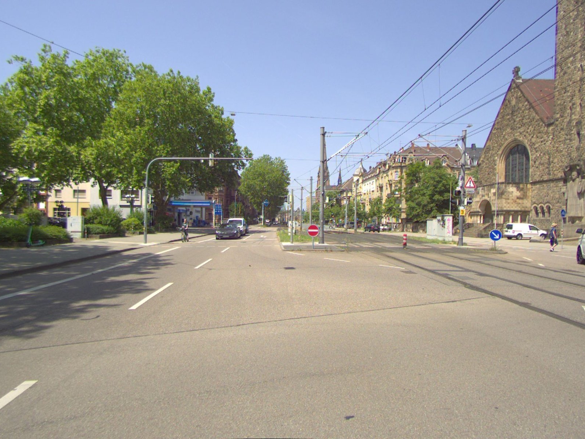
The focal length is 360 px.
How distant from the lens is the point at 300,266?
11890 mm

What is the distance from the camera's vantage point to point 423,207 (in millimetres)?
62143

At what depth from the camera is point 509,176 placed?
5204 cm

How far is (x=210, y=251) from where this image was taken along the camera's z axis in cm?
1720

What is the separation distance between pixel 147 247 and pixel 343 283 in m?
13.7

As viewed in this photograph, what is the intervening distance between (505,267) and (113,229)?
89.3ft

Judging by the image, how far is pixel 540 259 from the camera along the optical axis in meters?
15.0

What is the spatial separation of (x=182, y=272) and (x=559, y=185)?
46359 millimetres

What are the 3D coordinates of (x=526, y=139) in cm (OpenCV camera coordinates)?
(2982, -987, 4789)

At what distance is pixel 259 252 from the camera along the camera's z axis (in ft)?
53.2

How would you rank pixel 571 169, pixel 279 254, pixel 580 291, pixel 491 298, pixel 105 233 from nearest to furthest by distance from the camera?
pixel 491 298 → pixel 580 291 → pixel 279 254 → pixel 105 233 → pixel 571 169

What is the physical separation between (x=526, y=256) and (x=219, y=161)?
38176 millimetres

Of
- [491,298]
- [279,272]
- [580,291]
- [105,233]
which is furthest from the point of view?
[105,233]

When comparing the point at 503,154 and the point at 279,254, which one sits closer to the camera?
the point at 279,254

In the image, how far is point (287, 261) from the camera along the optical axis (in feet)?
43.5

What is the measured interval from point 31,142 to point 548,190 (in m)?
60.3

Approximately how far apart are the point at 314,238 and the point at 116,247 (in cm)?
1325

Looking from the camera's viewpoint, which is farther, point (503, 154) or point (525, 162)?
point (503, 154)

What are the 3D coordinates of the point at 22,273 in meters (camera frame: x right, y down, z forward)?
(-7.99, 1.54, 10.20)

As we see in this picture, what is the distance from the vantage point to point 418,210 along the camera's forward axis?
63.6m

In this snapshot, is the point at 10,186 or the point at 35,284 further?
the point at 10,186

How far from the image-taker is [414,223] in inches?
2617

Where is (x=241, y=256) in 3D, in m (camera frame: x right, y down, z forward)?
(-2.13, 1.48, 14.83)
